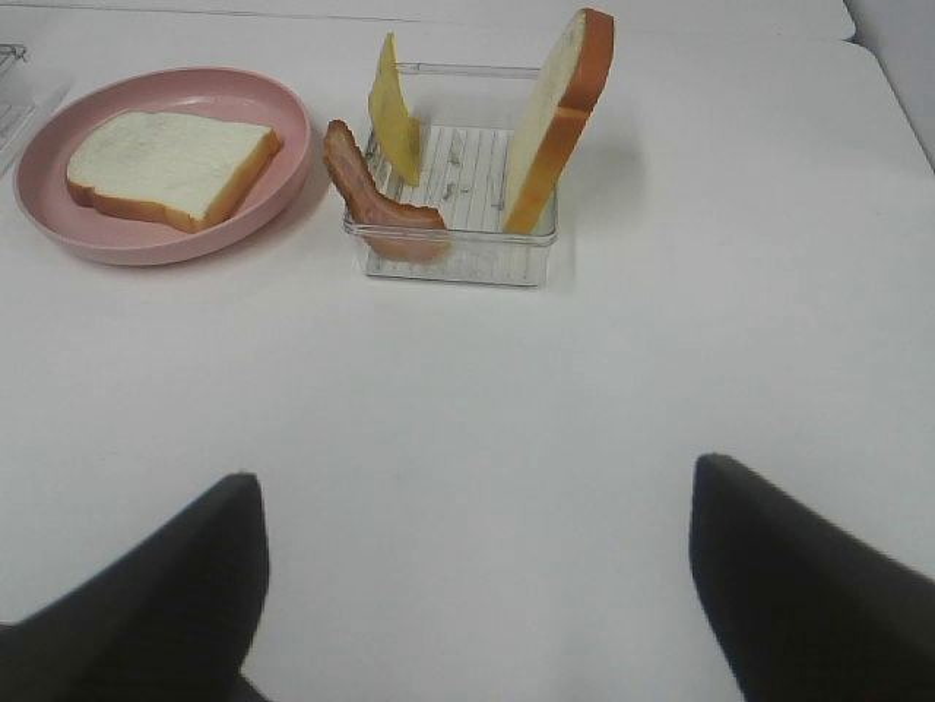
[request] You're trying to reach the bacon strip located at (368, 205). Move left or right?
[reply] left
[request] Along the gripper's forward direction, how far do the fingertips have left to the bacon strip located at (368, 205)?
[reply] around 35.2 centimetres
